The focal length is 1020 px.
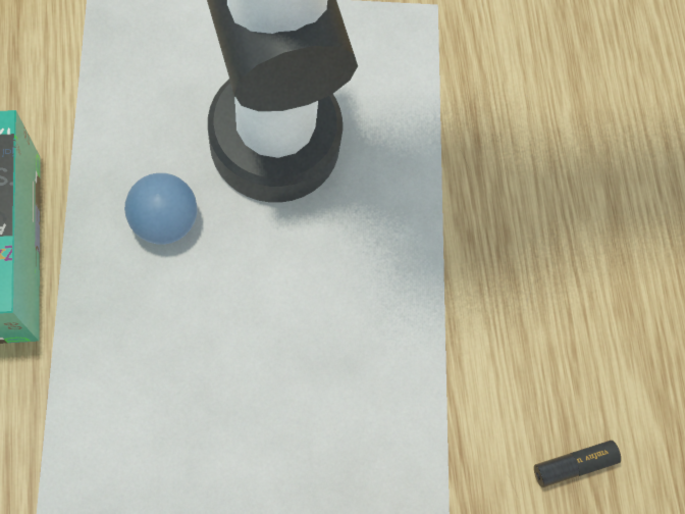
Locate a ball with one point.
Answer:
(160, 208)

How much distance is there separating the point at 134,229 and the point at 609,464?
12.27 inches

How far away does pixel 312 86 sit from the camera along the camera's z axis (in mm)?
515

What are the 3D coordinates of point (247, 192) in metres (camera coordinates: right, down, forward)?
(-0.059, -0.040, 0.633)

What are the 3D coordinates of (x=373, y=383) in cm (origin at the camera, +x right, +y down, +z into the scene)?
(1.9, 7.6, 61.4)

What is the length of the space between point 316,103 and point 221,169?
3.19 inches

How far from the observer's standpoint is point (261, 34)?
18.88 inches

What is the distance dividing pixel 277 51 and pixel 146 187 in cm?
15.9

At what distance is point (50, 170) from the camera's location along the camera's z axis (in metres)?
0.64

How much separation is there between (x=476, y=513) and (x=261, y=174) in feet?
0.77

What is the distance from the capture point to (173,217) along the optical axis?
0.60 meters

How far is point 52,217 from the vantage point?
632 mm

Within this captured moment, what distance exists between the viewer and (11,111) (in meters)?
0.58

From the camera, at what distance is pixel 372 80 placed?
0.68 metres

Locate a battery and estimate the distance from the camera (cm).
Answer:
(577, 463), 59.5 cm

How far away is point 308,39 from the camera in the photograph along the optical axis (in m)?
0.48
